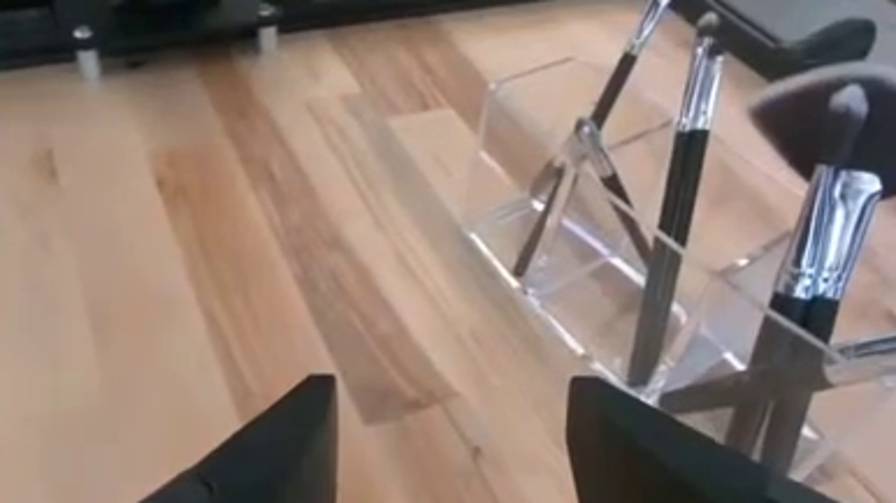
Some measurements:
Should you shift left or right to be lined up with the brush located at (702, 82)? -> Right
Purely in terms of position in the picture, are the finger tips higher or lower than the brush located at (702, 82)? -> Lower
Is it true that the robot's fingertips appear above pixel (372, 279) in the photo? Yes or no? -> No
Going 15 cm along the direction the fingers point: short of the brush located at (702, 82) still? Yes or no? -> Yes
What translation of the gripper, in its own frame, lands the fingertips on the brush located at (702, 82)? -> 11 cm to the right, then 2 cm up, then 21 cm forward
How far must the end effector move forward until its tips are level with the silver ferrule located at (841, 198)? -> Roughly 15 cm
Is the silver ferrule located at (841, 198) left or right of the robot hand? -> Right
